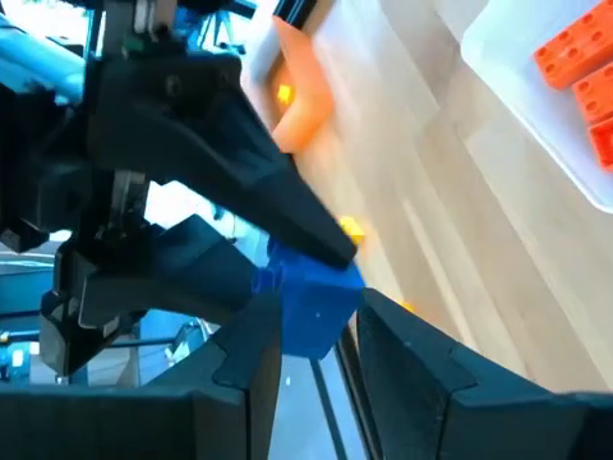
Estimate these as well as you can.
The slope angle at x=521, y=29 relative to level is 85 deg.
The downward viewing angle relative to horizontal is 32 deg.
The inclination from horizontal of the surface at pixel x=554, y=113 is 4 deg.
